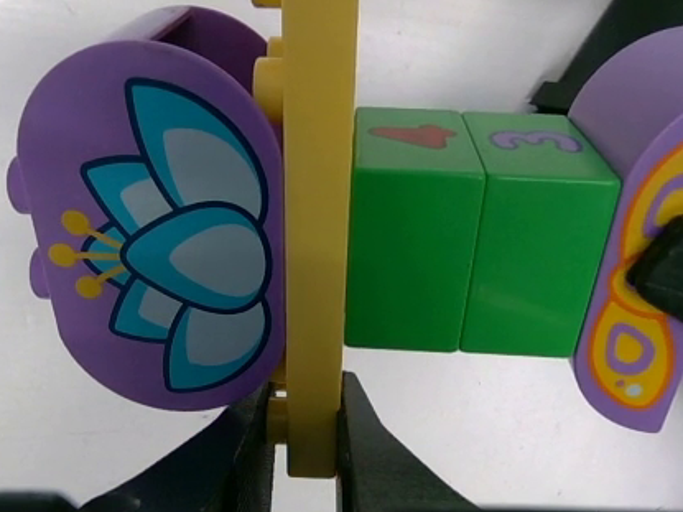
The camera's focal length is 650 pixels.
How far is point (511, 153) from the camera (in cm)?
10.8
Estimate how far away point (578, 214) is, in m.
0.103
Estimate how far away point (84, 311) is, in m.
0.111
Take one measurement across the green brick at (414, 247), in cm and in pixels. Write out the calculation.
Physical size ≈ 4.7 cm
Edge pixels: (409, 349), (422, 111)
Apparent size = √((422 − 409)² + (349 − 111)²) = 238 px
